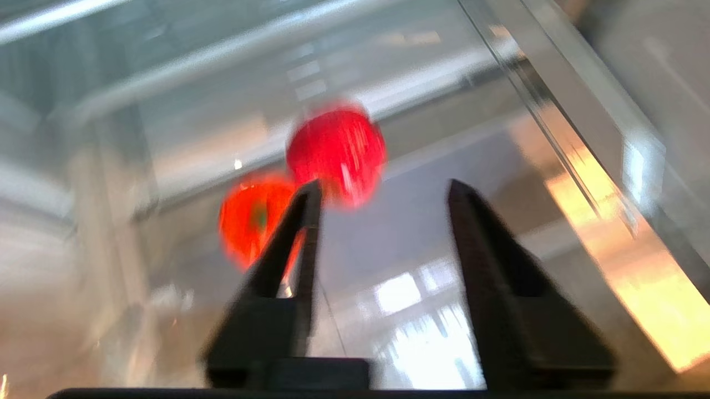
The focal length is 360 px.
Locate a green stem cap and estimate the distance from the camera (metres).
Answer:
[259, 216], 0.271 metres

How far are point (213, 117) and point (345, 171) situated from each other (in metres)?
0.174

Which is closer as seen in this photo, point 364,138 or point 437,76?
point 364,138

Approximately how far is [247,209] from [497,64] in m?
0.333

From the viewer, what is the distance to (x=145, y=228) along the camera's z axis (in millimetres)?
385

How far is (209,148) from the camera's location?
36.8 centimetres

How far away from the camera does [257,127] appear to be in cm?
37.5

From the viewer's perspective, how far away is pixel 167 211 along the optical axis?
1.291ft

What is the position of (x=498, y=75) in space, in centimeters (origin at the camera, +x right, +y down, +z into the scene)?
(17.3, -14.7, 42.3)

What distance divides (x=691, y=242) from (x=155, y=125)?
0.502 meters

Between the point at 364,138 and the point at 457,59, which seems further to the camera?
the point at 457,59

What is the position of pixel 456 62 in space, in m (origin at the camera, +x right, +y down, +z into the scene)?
(0.116, -0.153, 0.401)

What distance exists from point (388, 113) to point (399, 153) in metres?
0.050

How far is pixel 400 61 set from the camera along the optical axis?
0.392 m

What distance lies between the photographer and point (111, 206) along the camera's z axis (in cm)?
36.3

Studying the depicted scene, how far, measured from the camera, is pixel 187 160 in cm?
36.6

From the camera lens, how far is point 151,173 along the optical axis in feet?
1.189

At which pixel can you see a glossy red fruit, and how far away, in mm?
[336, 154], 278 mm
